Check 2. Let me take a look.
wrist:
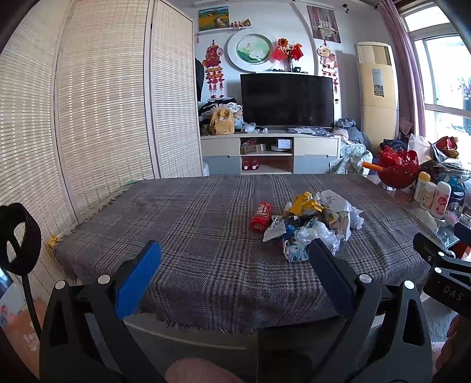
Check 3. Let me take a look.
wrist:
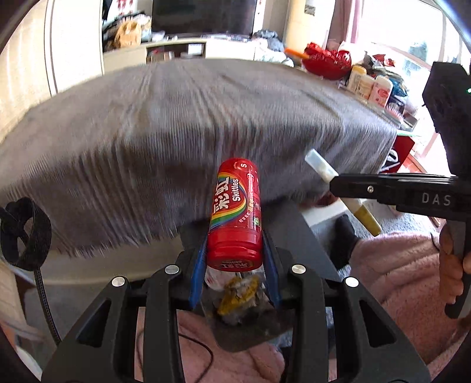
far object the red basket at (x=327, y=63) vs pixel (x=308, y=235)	The red basket at (x=327, y=63).
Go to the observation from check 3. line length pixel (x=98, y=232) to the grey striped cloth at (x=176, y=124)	16.1cm.
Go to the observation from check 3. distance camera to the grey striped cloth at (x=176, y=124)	13.8cm.
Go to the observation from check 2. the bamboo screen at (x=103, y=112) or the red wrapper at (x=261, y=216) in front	The red wrapper.
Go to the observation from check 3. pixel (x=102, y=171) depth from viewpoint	12.3cm.
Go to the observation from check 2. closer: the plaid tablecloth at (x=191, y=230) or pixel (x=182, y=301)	Pixel (x=182, y=301).
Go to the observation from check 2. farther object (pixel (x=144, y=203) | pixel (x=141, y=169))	Pixel (x=141, y=169).
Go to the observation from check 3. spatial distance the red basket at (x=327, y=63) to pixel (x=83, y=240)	76.6cm.
